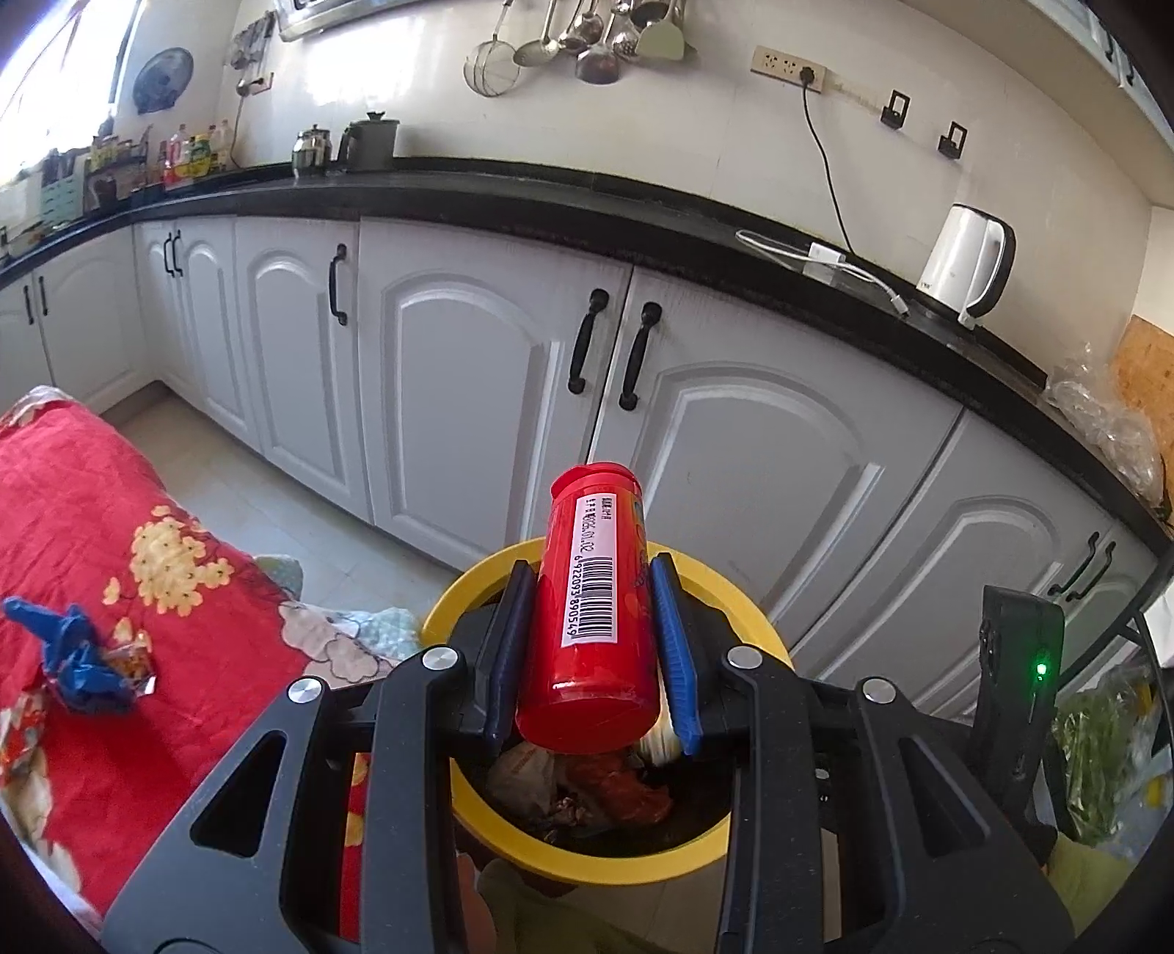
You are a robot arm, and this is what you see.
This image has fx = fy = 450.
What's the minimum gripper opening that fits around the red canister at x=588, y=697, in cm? My estimate is 3 cm.
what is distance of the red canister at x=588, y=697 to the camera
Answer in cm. Close to 8 cm.
